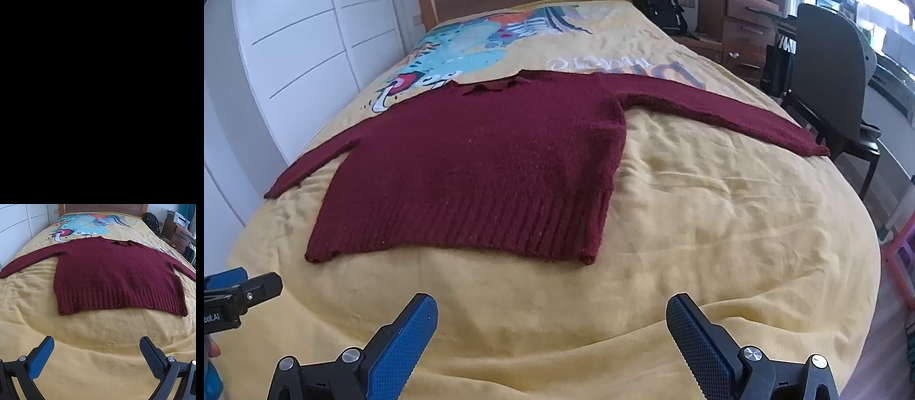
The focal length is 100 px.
> Could you estimate how far pixel (57,249) is from the camera? In cm, please. Return JSON.
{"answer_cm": 39.5}
> Pick the farther one: the yellow bedspread at pixel (95,344) or the dark red knitted sweater at pixel (117,275). Return JSON.
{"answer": "dark red knitted sweater"}
> Where along the depth axis is pixel (58,325), counting from the camera? In cm, please. Return JSON.
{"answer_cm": 21.7}
> In three-dimensional space, how far apart are pixel (58,325) and the yellow bedspread at pixel (95,344)? In cm, please. Return JSON.
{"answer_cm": 9.5}
> Is pixel (52,384) or is pixel (38,230) the farther one from the camera? Return JSON.
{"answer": "pixel (38,230)"}
